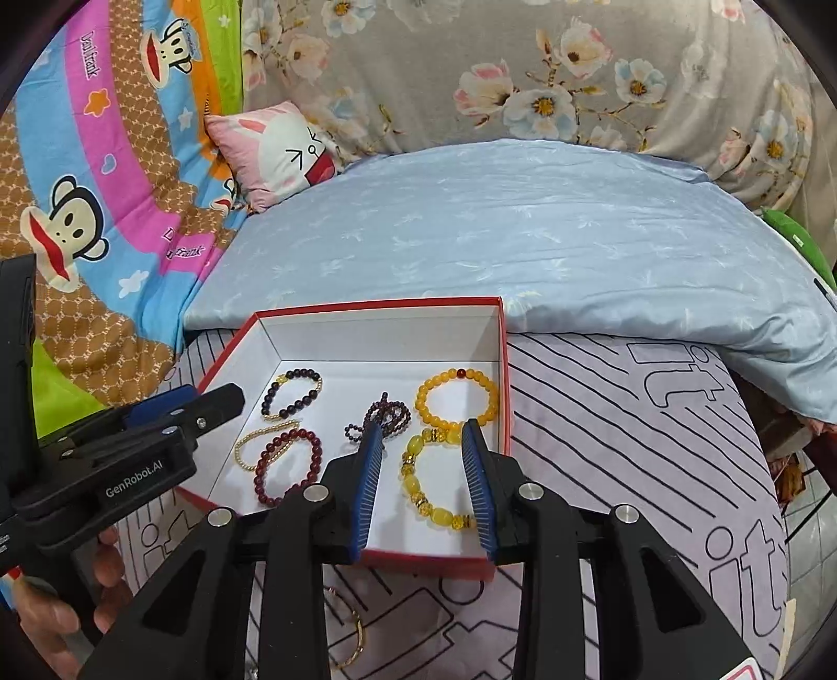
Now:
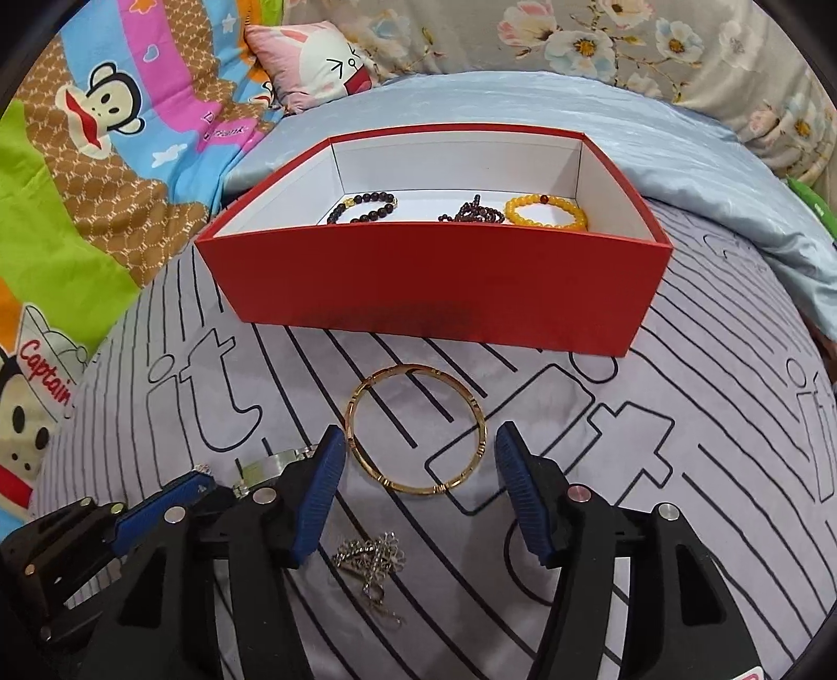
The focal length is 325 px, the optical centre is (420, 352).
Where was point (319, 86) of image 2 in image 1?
[280, 180]
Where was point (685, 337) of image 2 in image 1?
hidden
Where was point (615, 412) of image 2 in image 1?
[470, 628]
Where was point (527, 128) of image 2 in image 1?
[438, 301]
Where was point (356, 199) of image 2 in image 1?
[288, 375]
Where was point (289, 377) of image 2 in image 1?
hidden
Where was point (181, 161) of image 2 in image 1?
[145, 291]
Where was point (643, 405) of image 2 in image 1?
[499, 622]
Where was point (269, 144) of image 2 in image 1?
[222, 273]
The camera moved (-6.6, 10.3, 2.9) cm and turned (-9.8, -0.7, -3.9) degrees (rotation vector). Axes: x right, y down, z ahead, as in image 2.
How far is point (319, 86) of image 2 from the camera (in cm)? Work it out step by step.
In image 1: (280, 180)
Lens distortion: too large to triangulate
Estimated depth ~ 62.0 cm
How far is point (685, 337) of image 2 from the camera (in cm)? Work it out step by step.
In image 1: hidden, so can't triangulate
Estimated depth ~ 13.8 cm
